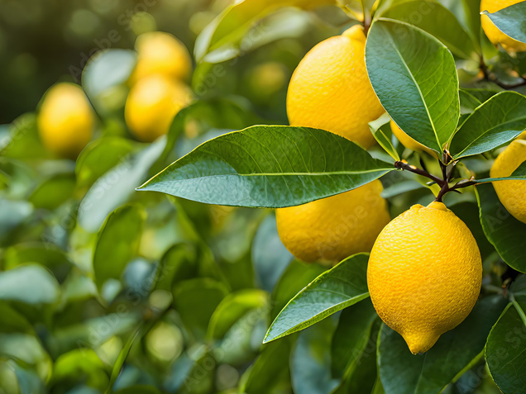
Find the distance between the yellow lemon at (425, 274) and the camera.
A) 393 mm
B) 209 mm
A

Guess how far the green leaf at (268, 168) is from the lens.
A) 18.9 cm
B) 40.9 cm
B

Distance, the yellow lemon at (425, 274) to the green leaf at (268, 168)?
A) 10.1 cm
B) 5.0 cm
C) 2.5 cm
A

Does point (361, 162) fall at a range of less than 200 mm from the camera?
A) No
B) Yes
A

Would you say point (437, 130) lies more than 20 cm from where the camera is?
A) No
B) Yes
B

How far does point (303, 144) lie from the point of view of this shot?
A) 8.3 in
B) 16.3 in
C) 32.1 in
B

